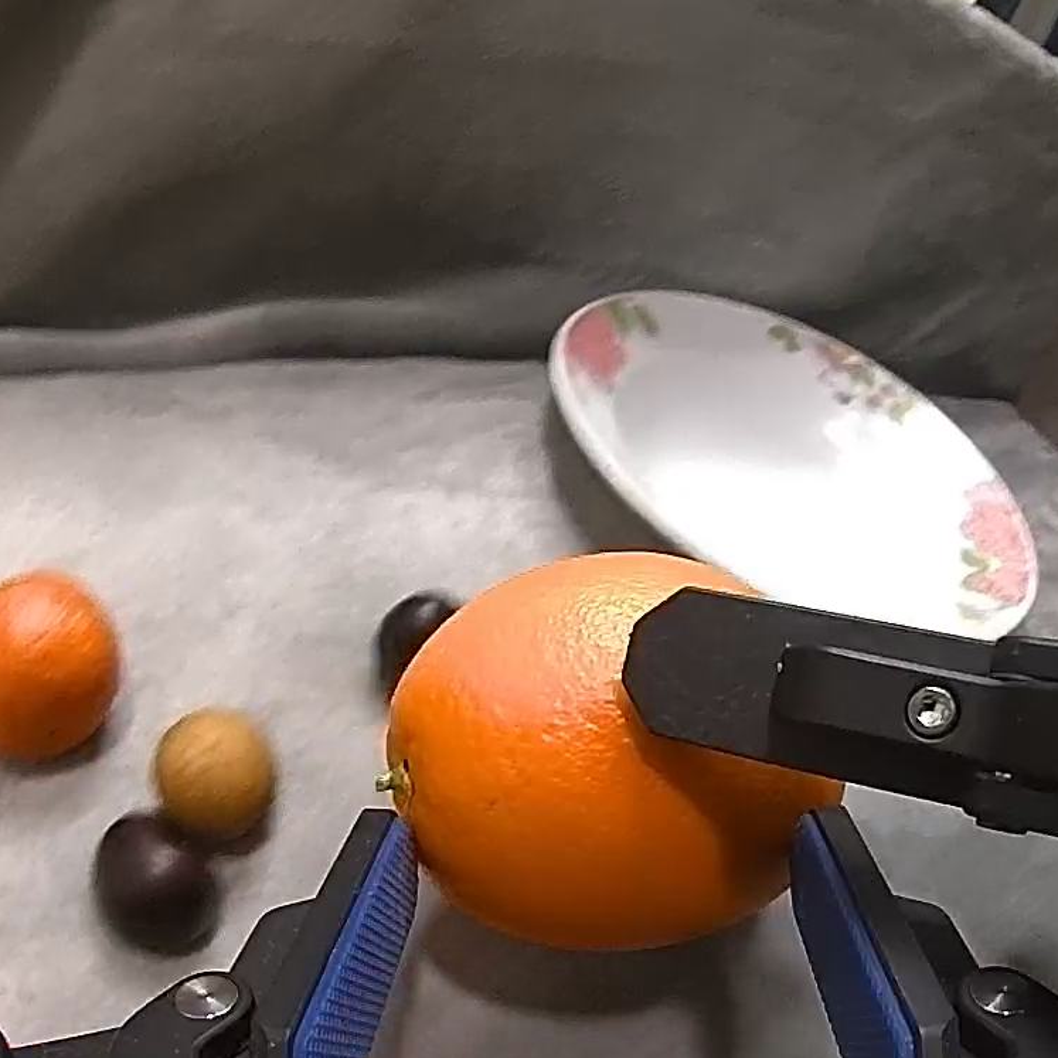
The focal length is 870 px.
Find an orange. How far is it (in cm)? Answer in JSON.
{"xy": [570, 826], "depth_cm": 11.2}
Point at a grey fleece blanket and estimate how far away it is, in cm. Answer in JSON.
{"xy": [106, 34], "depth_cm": 17.3}
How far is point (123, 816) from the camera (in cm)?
14.8
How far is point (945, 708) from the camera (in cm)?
8.1
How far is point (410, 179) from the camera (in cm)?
24.7
